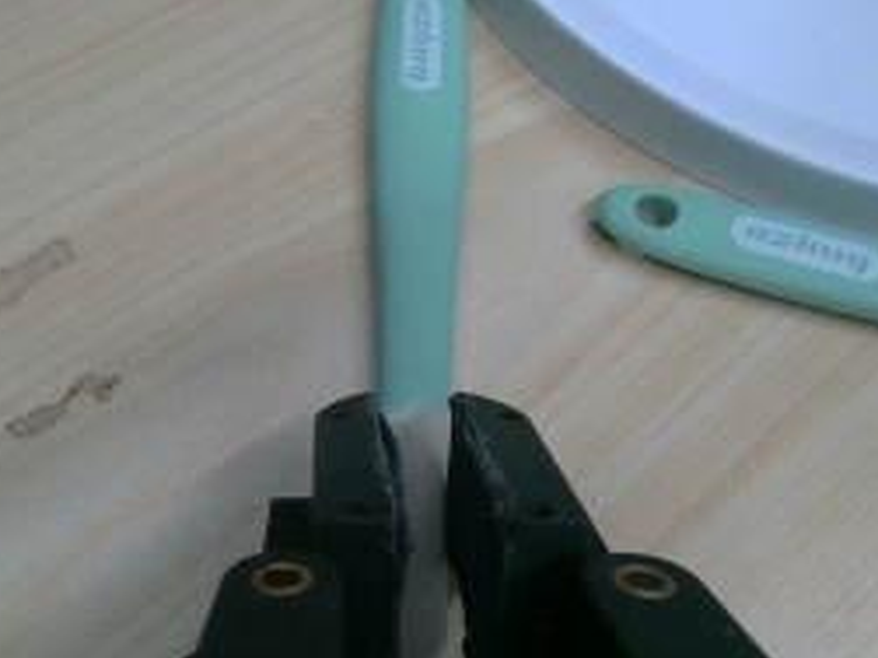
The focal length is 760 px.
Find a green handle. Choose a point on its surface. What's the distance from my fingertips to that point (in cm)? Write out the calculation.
Where the fingertips would meet: pixel (415, 463), depth: about 11.4 cm
Green handle: pixel (785, 257), depth: about 12.3 cm
Forward = object depth - fingertip depth = 12.3 - 11.4 = 0.9 cm
Right of the fingertips: about 6.1 cm
Down from the fingertips: about -3.3 cm
Straight-line distance = sqrt(forward^2 + right^2 + down^2) = sqrt(0.9^2 + 6.1^2 + (-3.3)^2) = 7.0 cm
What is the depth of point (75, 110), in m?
0.143
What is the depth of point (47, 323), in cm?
12.6
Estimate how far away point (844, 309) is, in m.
0.124
